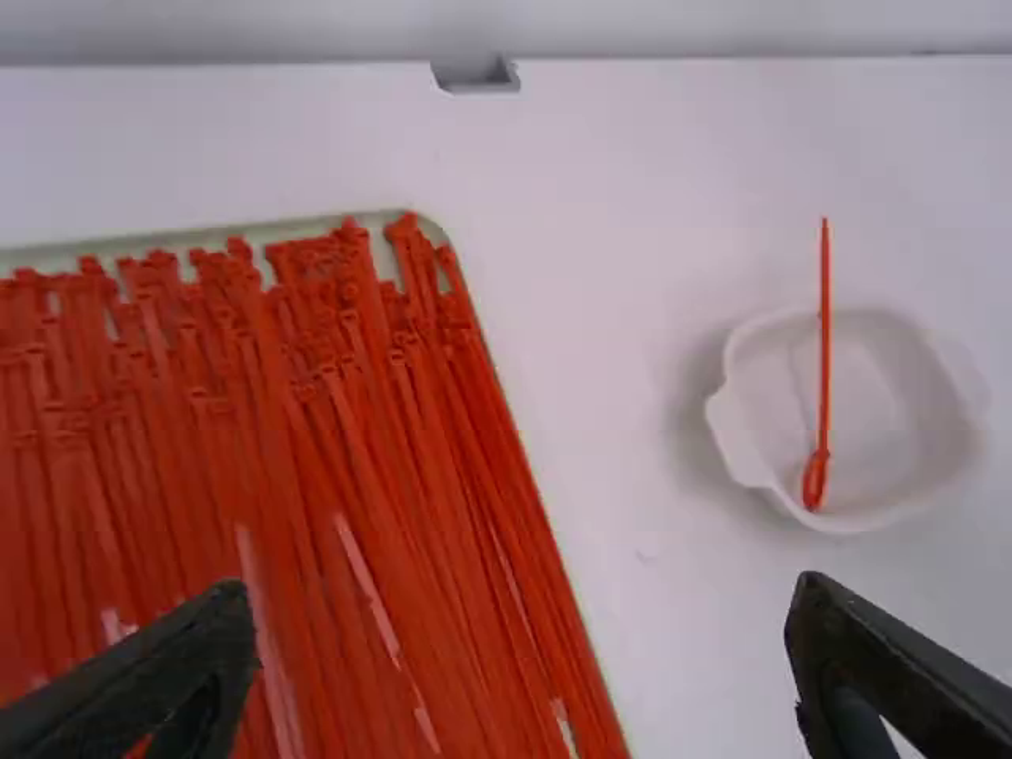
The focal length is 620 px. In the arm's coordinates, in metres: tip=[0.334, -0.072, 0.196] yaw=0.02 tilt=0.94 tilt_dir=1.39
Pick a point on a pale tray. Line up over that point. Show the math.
Pale tray: pixel (367, 223)
Spot straight below the gripper: (399, 664)
Error right in the picture ≈ -0.039 m
Error up in the picture ≈ 0.244 m
Picture right, in the arm's axes = (cos(yaw), sin(yaw)) = (cos(0.02), sin(0.02)) = (1.000, 0.020)
Picture up, in the arm's axes = (-sin(yaw), cos(yaw)) = (-0.020, 1.000)
Move = error right * picture right + error up * picture up = -0.039 * (1.000, 0.020) + 0.244 * (-0.020, 1.000) = (-0.044, 0.243) m
Goal = tip + move = (0.334, -0.072) + (-0.044, 0.243) = (0.290, 0.171) m
Distance to move = sqrt((-0.044)^2 + 0.243^2) = 0.247 m
Lined up before the move (within 0.02 m)? 0.247 >= 0.02, so no
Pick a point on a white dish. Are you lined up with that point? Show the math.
White dish: pixel (902, 459)
Spot straight below the gripper: (399, 664)
Error right in the picture ≈ 0.341 m
Error up in the picture ≈ 0.133 m
Picture right, in the arm's axes = (cos(yaw), sin(yaw)) = (cos(0.02), sin(0.02)) = (1.000, 0.020)
Picture up, in the arm's axes = (-sin(yaw), cos(yaw)) = (-0.020, 1.000)
Move = error right * picture right + error up * picture up = 0.341 * (1.000, 0.020) + 0.133 * (-0.020, 1.000) = (0.338, 0.140) m
Goal = tip + move = (0.334, -0.072) + (0.338, 0.140) = (0.672, 0.068) m
Distance to move = sqrt(0.338^2 + 0.140^2) = 0.366 m
Lined up (within 0.02 m)? 0.366 >= 0.02, so no
